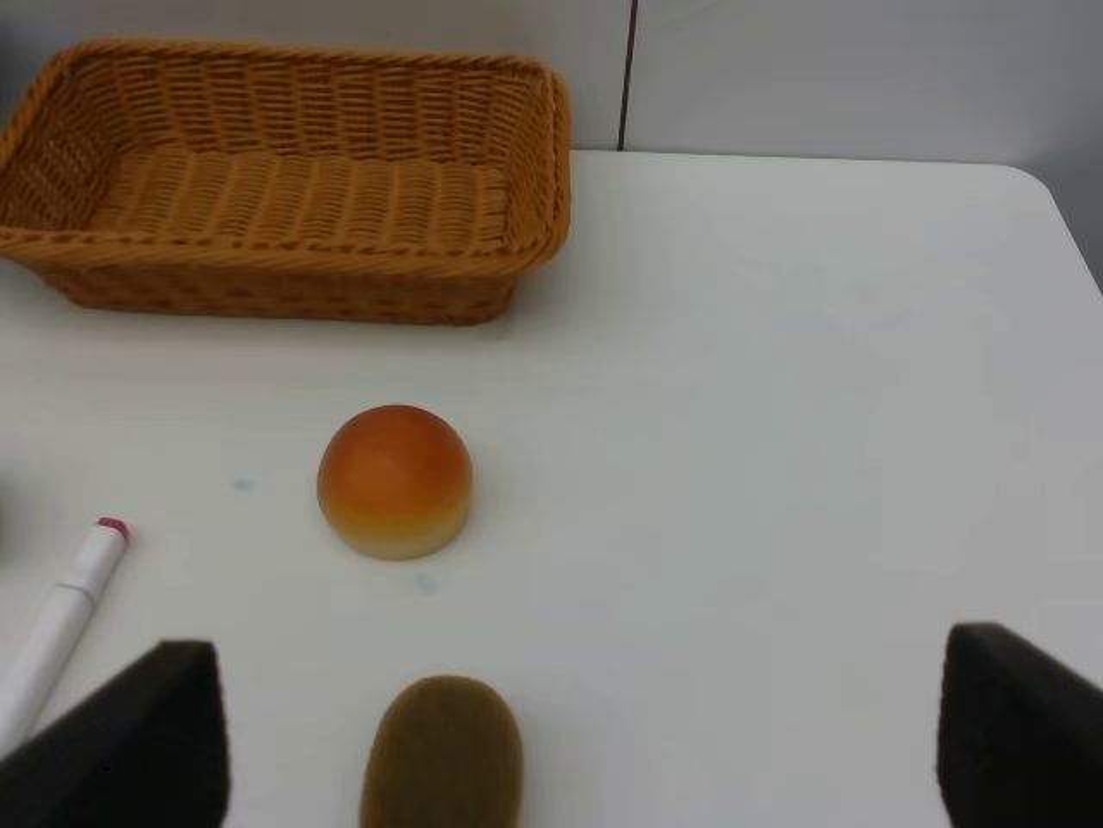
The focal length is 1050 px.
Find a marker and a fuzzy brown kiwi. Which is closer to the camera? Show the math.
Marker: at (28, 682), depth ≈ 39.7 cm
Fuzzy brown kiwi: at (445, 763), depth ≈ 34.6 cm
Depths: 34.6 < 39.7
Closer to the camera: fuzzy brown kiwi
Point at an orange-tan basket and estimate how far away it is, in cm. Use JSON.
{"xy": [216, 180], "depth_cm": 62.1}
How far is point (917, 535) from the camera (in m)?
0.470
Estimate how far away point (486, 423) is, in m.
0.505
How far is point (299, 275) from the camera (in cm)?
49.8
